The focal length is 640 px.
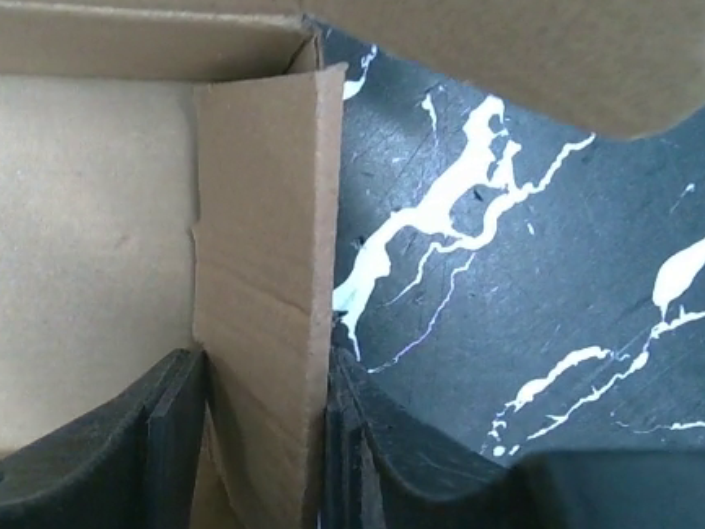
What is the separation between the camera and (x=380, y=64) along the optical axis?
0.15m

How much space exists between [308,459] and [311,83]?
6.5 centimetres

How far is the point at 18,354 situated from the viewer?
5.67 inches

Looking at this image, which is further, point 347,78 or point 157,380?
point 347,78

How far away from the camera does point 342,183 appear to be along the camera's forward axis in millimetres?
152

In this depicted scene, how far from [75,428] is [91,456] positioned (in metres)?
0.01

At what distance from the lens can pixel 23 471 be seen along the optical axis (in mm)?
72

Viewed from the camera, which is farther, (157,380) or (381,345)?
(381,345)

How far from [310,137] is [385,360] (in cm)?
7.4

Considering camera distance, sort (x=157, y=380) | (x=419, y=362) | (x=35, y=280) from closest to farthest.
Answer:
(x=157, y=380)
(x=35, y=280)
(x=419, y=362)

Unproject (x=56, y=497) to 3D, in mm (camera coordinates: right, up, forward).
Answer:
(-28, -22, 56)

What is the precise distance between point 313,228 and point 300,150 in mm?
13

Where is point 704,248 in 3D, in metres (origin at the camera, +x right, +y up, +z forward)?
(0.084, 0.004, 0.161)

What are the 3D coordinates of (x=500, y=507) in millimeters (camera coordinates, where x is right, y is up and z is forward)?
(10, -16, 42)

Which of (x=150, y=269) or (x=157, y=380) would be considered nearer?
(x=157, y=380)

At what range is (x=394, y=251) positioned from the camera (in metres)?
0.16

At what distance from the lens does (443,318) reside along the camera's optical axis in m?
0.16

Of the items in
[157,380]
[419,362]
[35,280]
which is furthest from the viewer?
[419,362]

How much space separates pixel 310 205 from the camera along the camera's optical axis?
0.11m

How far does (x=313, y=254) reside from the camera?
108mm

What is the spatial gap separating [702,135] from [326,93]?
101 mm

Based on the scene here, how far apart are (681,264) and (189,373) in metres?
0.12

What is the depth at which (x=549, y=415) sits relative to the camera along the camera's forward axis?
0.17 metres
